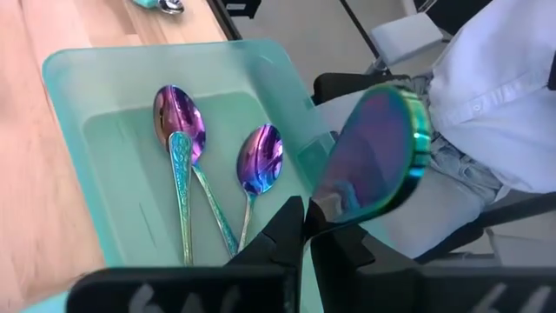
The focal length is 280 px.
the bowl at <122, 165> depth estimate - 0.23 metres
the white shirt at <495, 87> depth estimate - 0.48 metres
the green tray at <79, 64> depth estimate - 0.19 metres
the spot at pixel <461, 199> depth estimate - 0.64 metres
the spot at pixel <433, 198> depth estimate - 0.64 metres
